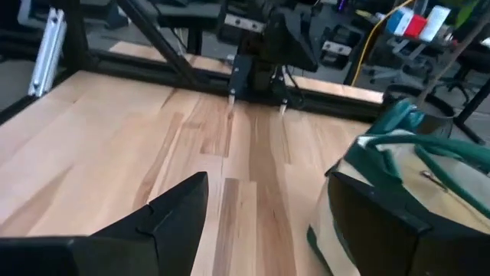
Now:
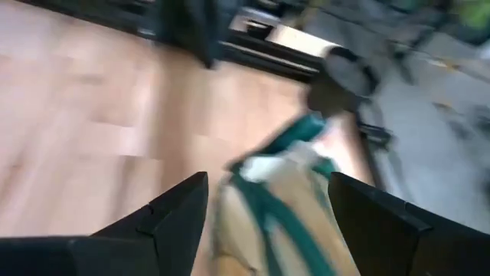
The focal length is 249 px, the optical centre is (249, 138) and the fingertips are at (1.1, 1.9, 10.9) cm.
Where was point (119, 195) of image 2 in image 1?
[224, 210]
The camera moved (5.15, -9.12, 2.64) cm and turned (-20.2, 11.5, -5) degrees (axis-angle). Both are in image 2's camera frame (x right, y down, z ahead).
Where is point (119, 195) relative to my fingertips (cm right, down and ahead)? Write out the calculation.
Same point in image 1: (224, 210)
Lens distortion: small
With the camera's turn undone = (224, 210) rotated by (20.2, -11.5, 5) degrees = (171, 117)
Shift in y = 117 - 195 = -78 px
Pixels from centre = 117 - 138 = -21 px
Depth = (focal length * move down - pixels from centre * move ahead) / shift = (249 * (-9.12) - (-21) * 2.64) / (-78) = (-2270.88 - (-55.44)) / (-78) = -2215.44 / (-78) = 28.4 cm
Right of the camera: about -15.0 cm
Down from the camera: about 6.6 cm
From the fingertips = (right, down, depth) - fingertips = (-15.0, 6.6, 28.4) - (1.1, 1.9, 10.9) = (-16.1, 4.7, 17.5) cm
Between the fingers? no
